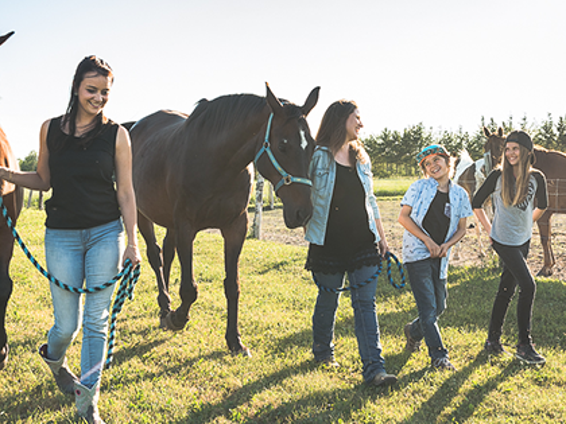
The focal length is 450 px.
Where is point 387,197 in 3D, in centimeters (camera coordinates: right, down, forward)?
(694, -99, 3033)

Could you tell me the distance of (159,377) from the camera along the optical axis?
3430 millimetres

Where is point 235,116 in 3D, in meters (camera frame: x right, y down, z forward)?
(-0.40, -0.79, 3.66)

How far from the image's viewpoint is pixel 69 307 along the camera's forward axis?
254 centimetres

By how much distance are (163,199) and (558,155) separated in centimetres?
738

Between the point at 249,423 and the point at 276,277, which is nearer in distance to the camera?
the point at 249,423

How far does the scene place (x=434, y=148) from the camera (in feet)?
12.7

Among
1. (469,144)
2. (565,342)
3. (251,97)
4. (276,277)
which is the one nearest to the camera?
(251,97)

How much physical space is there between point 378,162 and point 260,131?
51907 mm

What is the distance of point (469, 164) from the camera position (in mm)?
10187

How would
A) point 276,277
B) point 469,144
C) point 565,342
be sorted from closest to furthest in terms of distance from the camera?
point 565,342 < point 276,277 < point 469,144

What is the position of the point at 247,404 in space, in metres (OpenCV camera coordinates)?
(-0.25, 1.31, 3.03)

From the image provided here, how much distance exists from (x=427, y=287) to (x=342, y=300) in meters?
2.18

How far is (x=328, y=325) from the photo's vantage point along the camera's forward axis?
145 inches

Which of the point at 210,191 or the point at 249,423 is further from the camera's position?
the point at 210,191

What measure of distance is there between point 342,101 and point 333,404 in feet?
7.21

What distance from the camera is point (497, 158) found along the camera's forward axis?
25.1ft

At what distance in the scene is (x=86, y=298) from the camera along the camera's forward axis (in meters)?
2.49

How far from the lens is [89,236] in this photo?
8.32ft

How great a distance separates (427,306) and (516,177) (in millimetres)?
1416

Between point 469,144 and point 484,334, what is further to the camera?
point 469,144

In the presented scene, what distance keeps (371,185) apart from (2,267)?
2818 millimetres

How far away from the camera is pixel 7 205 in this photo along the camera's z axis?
10.6 ft
